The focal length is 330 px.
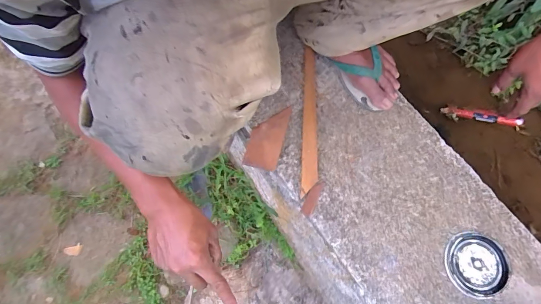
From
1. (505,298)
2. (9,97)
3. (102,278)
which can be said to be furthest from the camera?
(9,97)

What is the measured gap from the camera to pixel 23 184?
1274 millimetres

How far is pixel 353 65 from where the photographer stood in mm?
618

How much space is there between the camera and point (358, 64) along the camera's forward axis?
24.25 inches

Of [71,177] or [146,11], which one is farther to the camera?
[71,177]

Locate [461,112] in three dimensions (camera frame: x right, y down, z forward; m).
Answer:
(0.808, -0.169, 1.408)

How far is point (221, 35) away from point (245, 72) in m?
0.036

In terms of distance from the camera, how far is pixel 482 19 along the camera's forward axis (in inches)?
57.99

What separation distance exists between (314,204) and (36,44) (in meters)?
0.445

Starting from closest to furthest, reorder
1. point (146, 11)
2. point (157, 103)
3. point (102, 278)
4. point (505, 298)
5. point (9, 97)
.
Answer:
point (157, 103) < point (146, 11) < point (505, 298) < point (102, 278) < point (9, 97)

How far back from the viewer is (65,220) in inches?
47.38

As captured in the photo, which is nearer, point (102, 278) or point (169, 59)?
point (169, 59)

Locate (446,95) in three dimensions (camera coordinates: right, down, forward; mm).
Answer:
(805, -260, 1524)

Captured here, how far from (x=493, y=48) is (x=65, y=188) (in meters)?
1.807

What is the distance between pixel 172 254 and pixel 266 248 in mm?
721

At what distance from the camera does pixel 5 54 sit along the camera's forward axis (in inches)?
57.50

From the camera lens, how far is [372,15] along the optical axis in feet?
1.654

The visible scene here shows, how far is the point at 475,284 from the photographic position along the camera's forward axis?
0.541 m

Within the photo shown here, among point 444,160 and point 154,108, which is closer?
point 154,108

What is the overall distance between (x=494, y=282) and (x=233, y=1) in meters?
0.582

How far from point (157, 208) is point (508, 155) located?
1.478 meters

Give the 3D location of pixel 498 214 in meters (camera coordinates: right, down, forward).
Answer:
(0.399, 0.110, 0.581)

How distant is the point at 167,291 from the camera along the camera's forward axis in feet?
3.616
